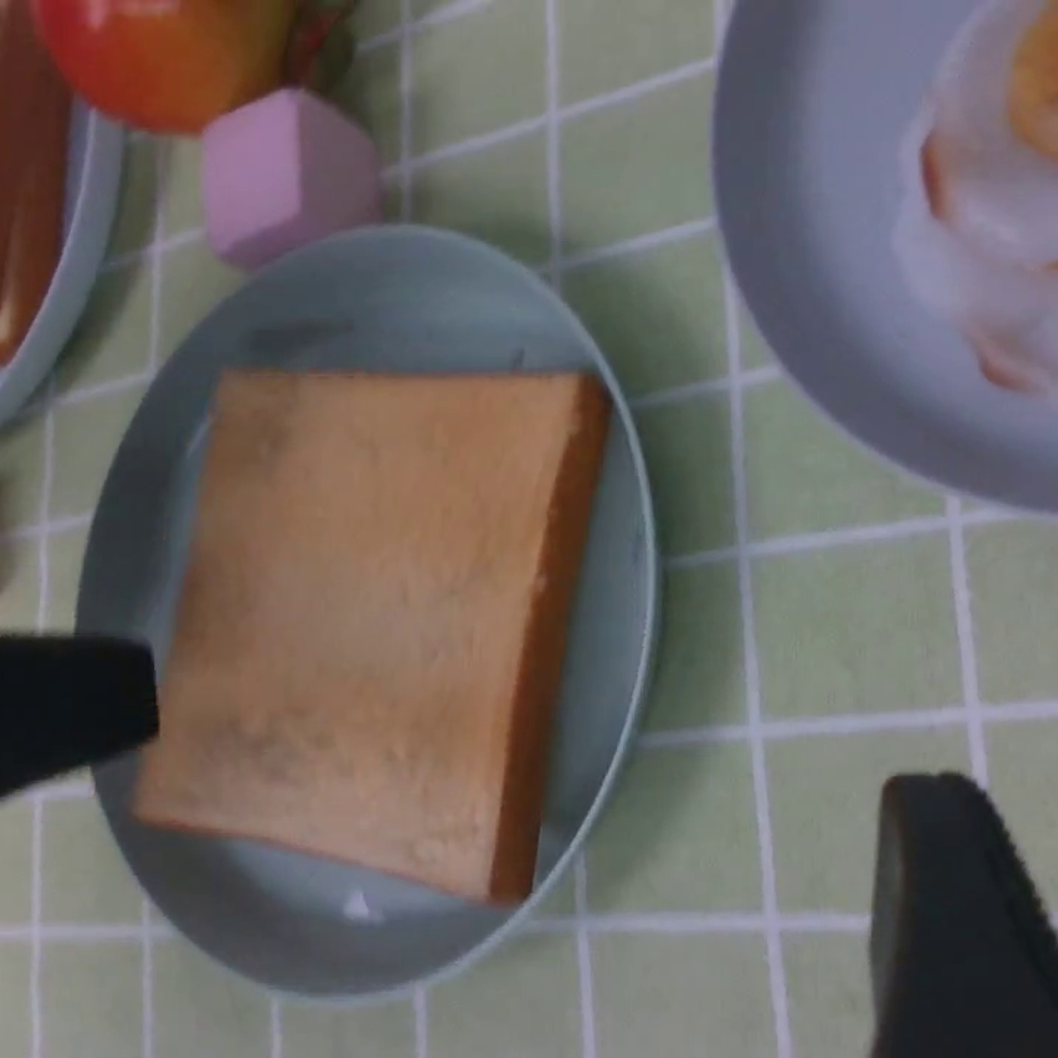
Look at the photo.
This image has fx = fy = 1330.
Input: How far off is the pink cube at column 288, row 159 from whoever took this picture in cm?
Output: About 34.9 cm
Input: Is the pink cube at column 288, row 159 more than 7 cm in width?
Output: No
